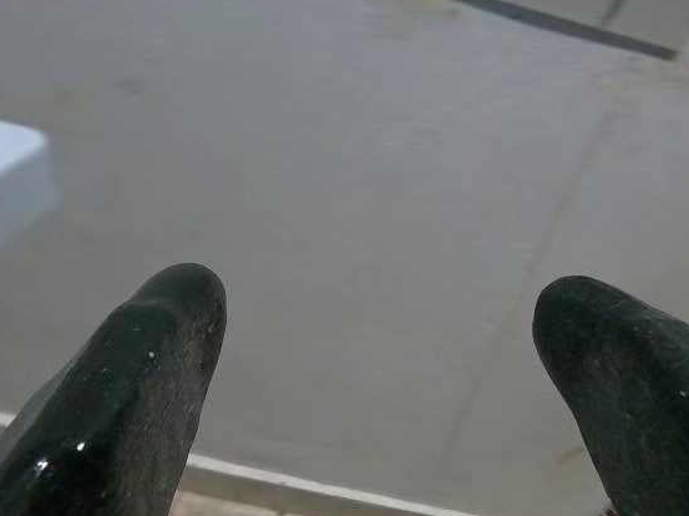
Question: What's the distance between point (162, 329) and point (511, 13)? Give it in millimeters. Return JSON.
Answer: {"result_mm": 464}

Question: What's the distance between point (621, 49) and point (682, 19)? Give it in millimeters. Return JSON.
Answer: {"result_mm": 51}

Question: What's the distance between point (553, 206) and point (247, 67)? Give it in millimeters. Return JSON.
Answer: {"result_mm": 344}

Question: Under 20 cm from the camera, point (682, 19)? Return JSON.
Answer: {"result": false}

